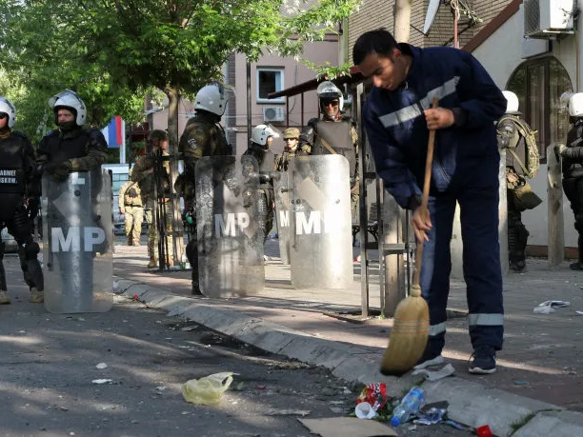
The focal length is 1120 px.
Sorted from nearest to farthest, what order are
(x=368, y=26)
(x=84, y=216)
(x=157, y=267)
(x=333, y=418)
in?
(x=333, y=418), (x=84, y=216), (x=157, y=267), (x=368, y=26)

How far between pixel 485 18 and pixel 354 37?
1007 centimetres

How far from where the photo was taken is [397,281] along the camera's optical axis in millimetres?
8430

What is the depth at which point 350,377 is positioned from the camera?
252 inches

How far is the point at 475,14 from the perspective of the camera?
24.6 m

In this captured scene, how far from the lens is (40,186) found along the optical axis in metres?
11.4

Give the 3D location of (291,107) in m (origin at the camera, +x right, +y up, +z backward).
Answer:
(-0.02, 4.65, -46.75)

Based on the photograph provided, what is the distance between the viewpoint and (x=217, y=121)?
12.3 meters

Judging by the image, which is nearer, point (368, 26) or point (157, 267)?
point (157, 267)

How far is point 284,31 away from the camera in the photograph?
22143mm

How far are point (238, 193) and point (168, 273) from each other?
13.2 ft

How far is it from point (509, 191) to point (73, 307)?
5652 millimetres

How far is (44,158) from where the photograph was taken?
10.7 m

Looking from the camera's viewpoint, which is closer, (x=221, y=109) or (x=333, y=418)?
(x=333, y=418)

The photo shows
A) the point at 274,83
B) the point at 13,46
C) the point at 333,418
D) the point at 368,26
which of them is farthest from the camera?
the point at 274,83

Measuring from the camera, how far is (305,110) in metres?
45.8

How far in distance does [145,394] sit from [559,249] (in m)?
8.78

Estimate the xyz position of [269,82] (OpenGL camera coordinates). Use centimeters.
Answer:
(-96, 585, -4814)

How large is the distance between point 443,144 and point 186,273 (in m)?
9.45

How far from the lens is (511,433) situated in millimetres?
4803

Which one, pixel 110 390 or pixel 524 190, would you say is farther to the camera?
pixel 524 190

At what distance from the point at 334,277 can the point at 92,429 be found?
21.8ft

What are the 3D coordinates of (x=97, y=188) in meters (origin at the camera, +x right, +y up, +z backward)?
(-1.82, 0.29, -10.52)
